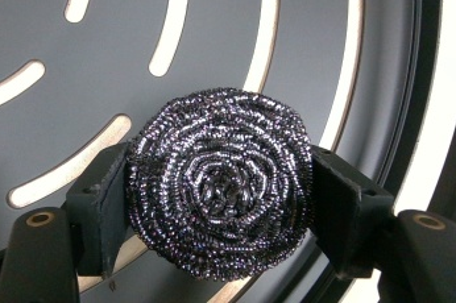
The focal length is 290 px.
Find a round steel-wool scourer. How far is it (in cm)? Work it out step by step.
Position in the image: (220, 167)
Opposite edges: (219, 88), (219, 278)
Size in the image = 278 - 88 = 190 px
Real size ≈ 5.5 cm
Distance from the camera = focal length * real size / size in the image = 290 * 5.5 / 190 = 8.4 cm
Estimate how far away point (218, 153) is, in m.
0.081
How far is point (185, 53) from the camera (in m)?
0.122
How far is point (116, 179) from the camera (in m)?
0.081
